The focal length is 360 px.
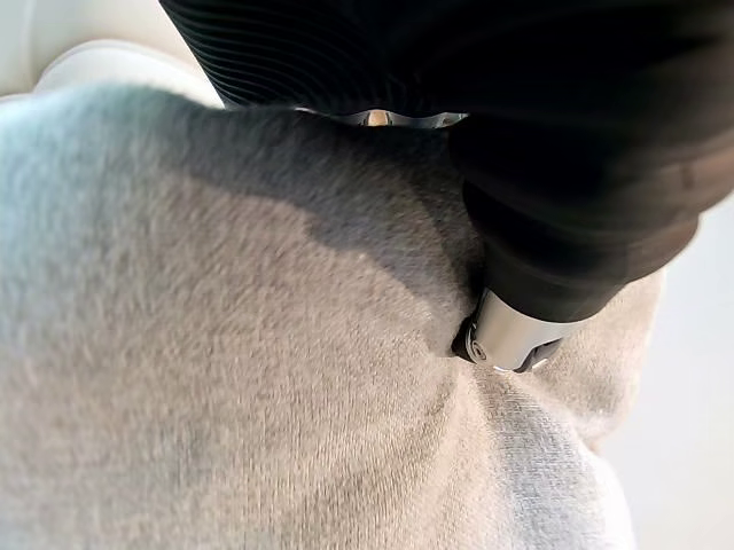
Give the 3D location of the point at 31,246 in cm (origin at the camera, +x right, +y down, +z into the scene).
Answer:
(-6.5, -0.9, 6.7)

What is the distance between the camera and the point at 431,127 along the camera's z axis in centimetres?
7.9

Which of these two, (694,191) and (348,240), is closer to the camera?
(694,191)

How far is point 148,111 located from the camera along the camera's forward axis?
0.073m

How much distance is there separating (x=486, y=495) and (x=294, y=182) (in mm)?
101

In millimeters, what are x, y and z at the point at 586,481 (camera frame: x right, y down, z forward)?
(65, 58, 112)

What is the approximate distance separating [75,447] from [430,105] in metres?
0.094

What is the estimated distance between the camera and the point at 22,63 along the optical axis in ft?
1.195

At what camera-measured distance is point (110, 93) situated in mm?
71

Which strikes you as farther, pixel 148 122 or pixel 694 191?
pixel 148 122

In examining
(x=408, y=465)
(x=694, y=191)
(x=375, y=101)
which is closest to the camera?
(x=694, y=191)

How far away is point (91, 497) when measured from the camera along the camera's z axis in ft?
0.237

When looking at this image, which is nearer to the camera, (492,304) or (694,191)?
(694,191)

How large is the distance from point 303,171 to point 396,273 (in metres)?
0.032

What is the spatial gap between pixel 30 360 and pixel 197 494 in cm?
4.3

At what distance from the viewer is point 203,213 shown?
0.255 feet

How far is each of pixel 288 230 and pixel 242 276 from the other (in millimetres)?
15

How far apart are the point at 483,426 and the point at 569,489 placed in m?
0.034

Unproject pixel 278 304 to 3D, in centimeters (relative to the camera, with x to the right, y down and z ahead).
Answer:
(-2.2, 0.2, 8.1)

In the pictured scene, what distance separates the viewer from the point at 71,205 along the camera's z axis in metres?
0.069

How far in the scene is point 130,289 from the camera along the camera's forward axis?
7.4 cm

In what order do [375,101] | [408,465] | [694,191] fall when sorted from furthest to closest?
[408,465], [375,101], [694,191]

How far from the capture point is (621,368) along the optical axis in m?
0.124
